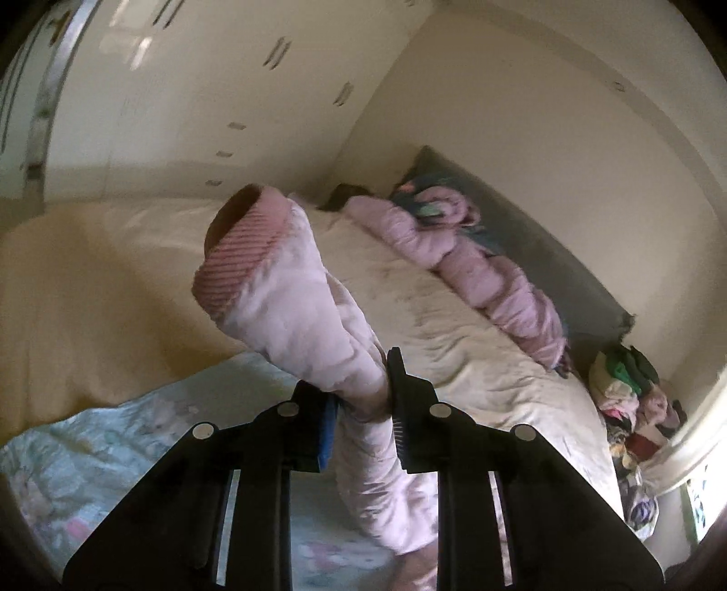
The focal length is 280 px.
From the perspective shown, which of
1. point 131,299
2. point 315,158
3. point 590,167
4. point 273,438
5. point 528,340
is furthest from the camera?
point 315,158

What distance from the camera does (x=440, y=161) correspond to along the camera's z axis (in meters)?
1.870

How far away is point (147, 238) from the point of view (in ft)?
1.543

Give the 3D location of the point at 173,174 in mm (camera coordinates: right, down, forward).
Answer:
(-1134, -690, 1291)

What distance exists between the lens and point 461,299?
4.298 feet

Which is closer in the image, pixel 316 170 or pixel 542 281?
pixel 542 281

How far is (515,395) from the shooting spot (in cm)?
78.3

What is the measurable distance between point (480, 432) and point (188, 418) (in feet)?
1.137

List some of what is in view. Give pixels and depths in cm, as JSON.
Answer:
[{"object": "ribbed pink cuff", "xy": [236, 259], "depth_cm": 5.7}]

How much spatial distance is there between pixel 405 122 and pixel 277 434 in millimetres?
2517

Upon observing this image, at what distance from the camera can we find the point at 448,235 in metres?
1.358

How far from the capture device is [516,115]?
1.639 meters

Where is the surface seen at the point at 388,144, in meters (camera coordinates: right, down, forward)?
(0.213, -1.250, 2.179)

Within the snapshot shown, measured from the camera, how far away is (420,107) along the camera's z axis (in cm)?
198.5

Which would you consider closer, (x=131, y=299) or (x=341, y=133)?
(x=131, y=299)

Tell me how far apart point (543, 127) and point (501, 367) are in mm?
1893

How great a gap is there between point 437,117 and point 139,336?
94.36 inches

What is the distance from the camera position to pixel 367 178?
2.331 m
